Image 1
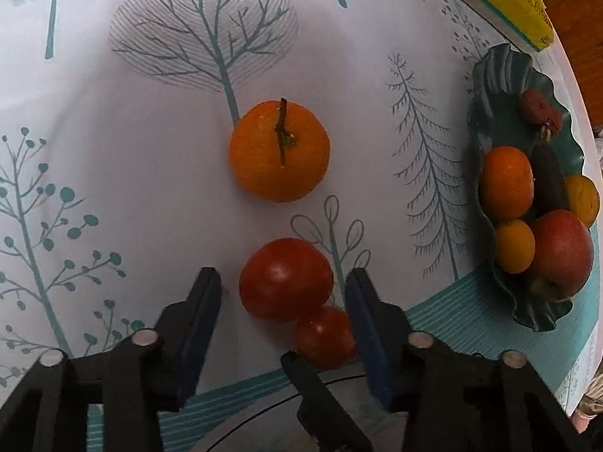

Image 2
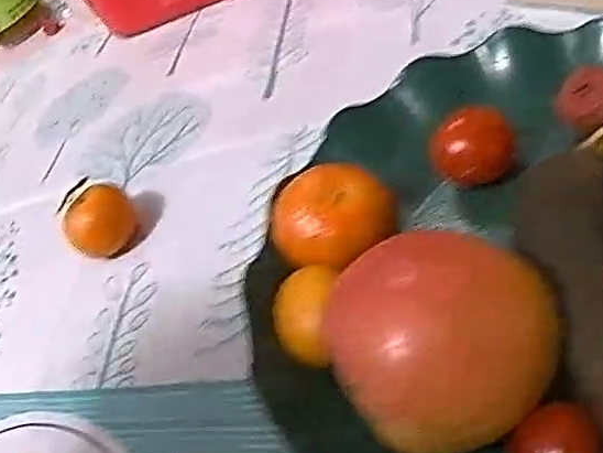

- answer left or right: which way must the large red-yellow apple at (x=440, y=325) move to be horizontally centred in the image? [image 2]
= left
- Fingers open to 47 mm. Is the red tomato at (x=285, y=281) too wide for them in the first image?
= No
